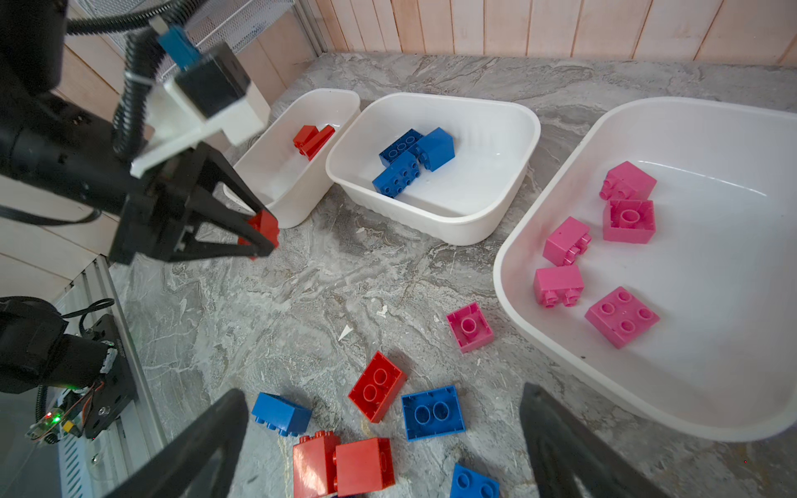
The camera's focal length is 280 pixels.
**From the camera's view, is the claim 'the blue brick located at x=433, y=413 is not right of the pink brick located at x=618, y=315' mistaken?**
No

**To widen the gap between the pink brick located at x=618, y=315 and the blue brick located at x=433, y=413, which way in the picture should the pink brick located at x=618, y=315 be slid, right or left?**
Right

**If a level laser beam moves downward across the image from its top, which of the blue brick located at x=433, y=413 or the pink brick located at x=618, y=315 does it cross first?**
The pink brick

